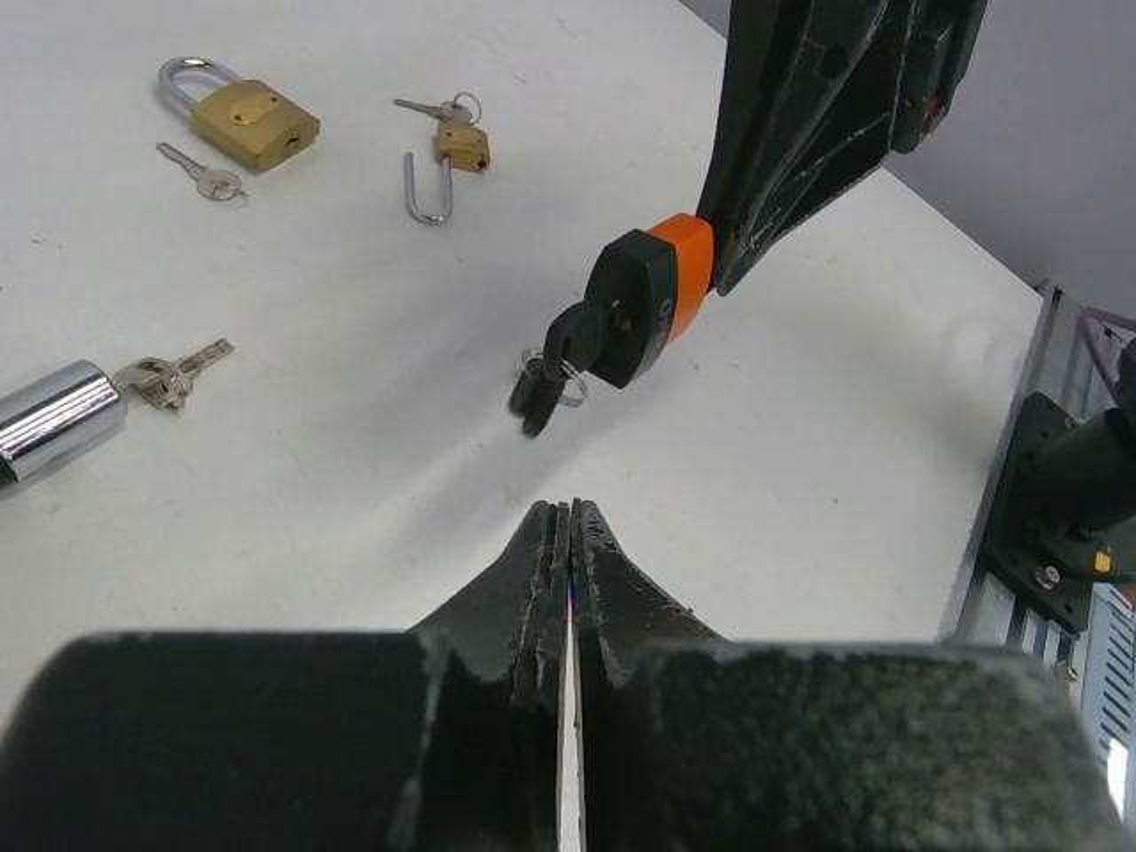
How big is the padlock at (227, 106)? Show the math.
True size: about 7.6 cm
Opposite edges: (163, 64), (295, 151)
Apparent size = sqrt((295 - 163)^2 + (151 - 64)^2) = 158 px
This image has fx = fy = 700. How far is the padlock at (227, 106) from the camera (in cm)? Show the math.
Distance = focal length * true size / apparent size = 700 * 7.6 / 158 = 33.7 cm
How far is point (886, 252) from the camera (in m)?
0.554
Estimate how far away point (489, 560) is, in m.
0.280
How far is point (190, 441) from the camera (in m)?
0.259
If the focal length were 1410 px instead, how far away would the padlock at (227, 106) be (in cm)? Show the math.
Distance = focal length * true size / apparent size = 1410 * 7.6 / 158 = 67.8 cm
